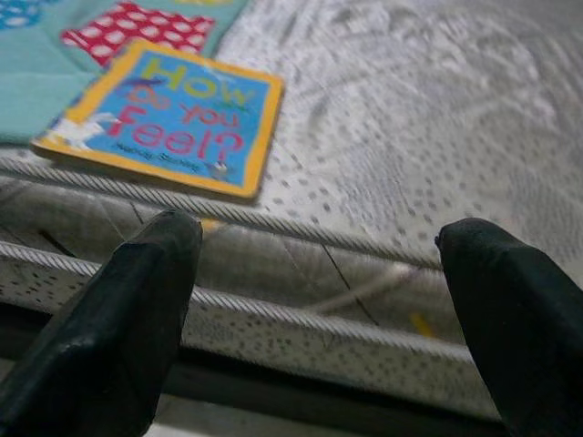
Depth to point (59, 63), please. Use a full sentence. The depth of point (59, 63) is 0.363 meters.
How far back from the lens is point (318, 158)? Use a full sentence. Along the camera's viewing axis, point (318, 158) is 0.340 meters out.
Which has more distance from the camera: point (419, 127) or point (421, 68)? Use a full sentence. Of point (421, 68) and point (419, 127), the more remote from the camera is point (421, 68).
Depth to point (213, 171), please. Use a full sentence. The depth at point (213, 171) is 0.296 meters.
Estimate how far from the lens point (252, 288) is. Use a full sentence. From the look of it, point (252, 288) is 0.291 meters from the camera.
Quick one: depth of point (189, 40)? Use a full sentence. Measured from the camera, point (189, 40) is 0.434 meters away.
